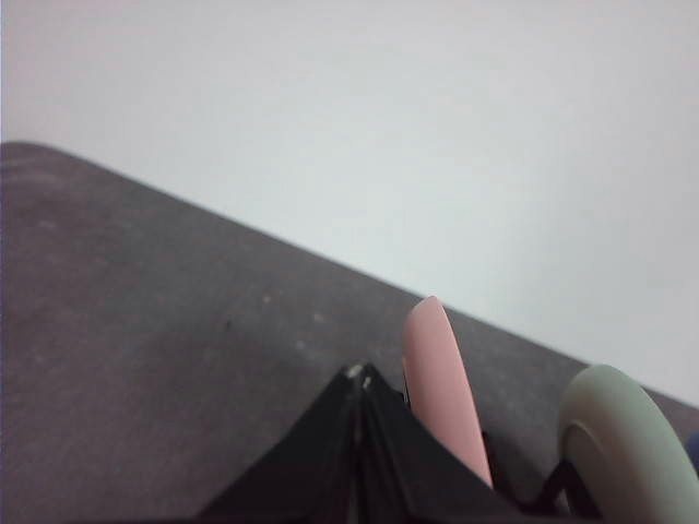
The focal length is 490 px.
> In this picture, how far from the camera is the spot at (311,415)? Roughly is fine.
Approximately 10 cm.
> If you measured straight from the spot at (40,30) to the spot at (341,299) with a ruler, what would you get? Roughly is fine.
Approximately 51 cm.
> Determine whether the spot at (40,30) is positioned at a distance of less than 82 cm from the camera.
Yes.
